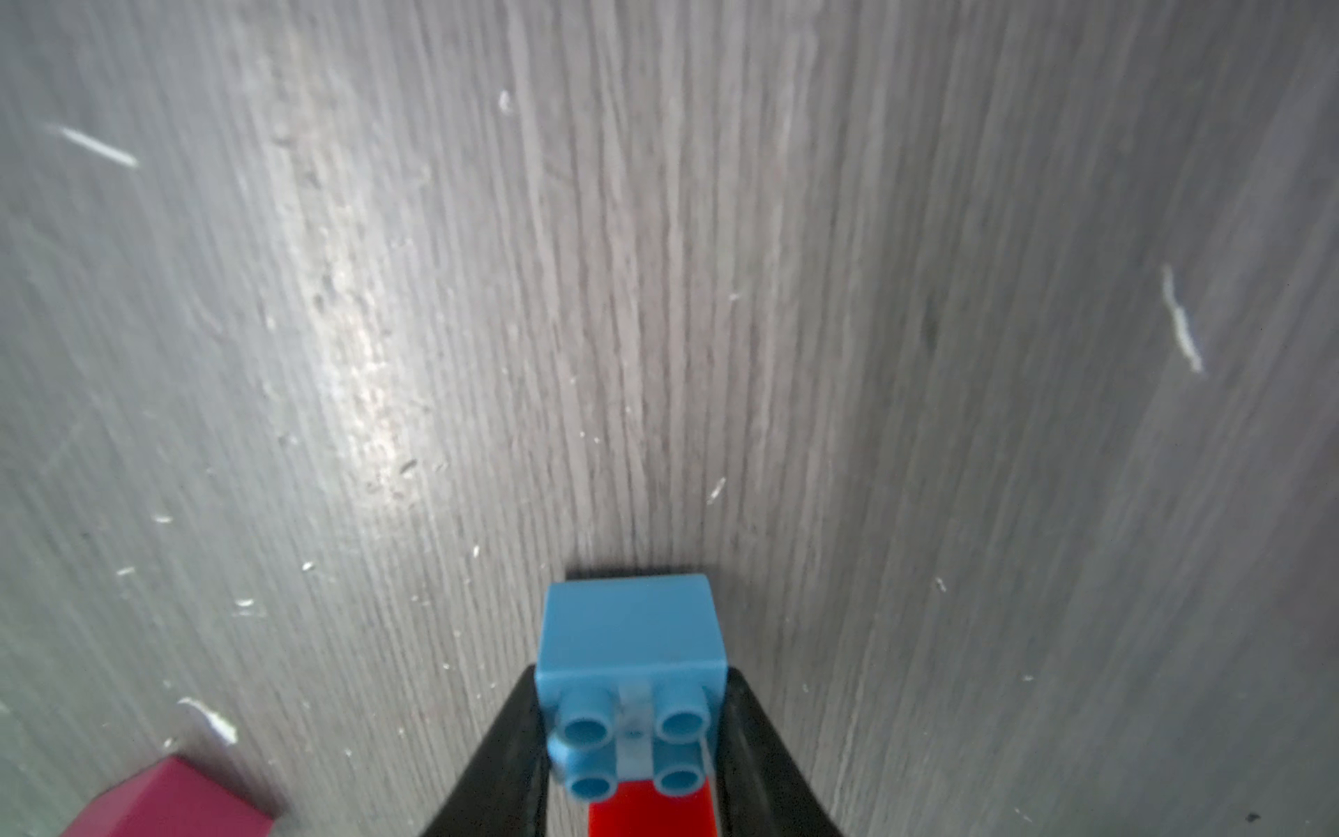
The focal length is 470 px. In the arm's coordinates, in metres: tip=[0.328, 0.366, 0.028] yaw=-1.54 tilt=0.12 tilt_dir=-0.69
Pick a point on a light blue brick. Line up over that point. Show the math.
Light blue brick: pixel (630, 672)
Spot straight below the gripper: (653, 688)
Gap right in the image: about -0.005 m
Gap up in the image: about 0.018 m
Image right, in the arm's axes = (cos(yaw), sin(yaw)) = (cos(-1.54), sin(-1.54)) = (0.031, -1.000)
Image up, in the arm's axes = (-sin(yaw), cos(yaw)) = (1.000, 0.031)
Move = gap right * image right + gap up * image up = -0.005 * (0.031, -1.000) + 0.018 * (1.000, 0.031) = (0.018, 0.006) m
Goal = tip + move = (0.328, 0.366) + (0.018, 0.006) = (0.346, 0.372) m
Length of the move = sqrt(0.018^2 + 0.006^2) = 0.019 m
Lined up before the move (within 0.02 m)? 0.019 < 0.02, so yes
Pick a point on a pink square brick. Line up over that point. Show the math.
Pink square brick: pixel (164, 803)
Spot straight below the gripper: (653, 688)
Gap right in the image: about -0.111 m
Gap up in the image: about -0.033 m
Image right, in the arm's axes = (cos(yaw), sin(yaw)) = (cos(-1.54), sin(-1.54)) = (0.031, -1.000)
Image up, in the arm's axes = (-sin(yaw), cos(yaw)) = (1.000, 0.031)
Move = gap right * image right + gap up * image up = -0.111 * (0.031, -1.000) + (-0.033) * (1.000, 0.031) = (-0.036, 0.110) m
Goal = tip + move = (0.328, 0.366) + (-0.036, 0.110) = (0.292, 0.476) m
Length of the move = sqrt((-0.036)^2 + 0.110^2) = 0.116 m
Lined up before the move (within 0.02 m)? 0.116 >= 0.02, so no
